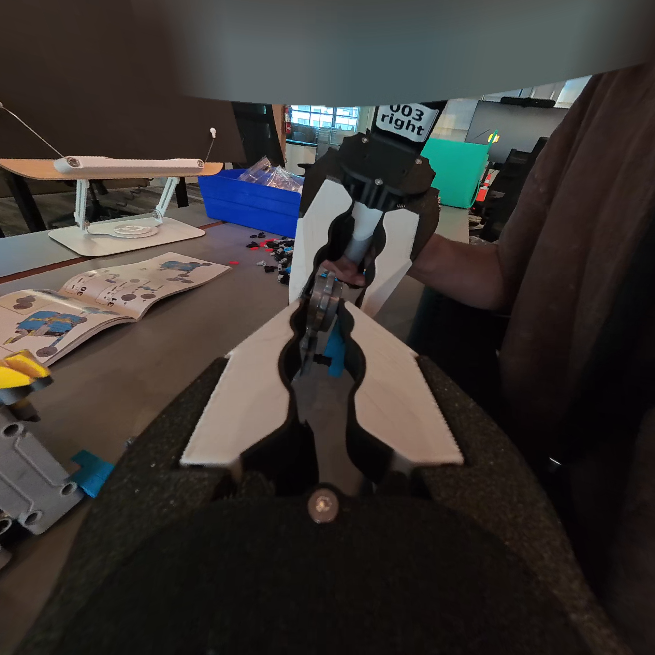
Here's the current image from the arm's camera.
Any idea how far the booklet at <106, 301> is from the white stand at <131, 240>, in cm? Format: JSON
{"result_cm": 24}
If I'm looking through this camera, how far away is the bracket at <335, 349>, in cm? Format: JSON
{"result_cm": 16}
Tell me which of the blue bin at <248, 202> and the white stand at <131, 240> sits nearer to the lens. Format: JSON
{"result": "white stand"}
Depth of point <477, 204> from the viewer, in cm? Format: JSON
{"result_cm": 303}
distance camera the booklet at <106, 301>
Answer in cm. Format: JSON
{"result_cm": 34}
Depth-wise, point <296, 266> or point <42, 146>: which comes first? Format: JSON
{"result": "point <296, 266>"}
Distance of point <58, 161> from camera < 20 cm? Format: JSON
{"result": false}
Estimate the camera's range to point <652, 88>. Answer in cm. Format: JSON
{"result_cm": 18}
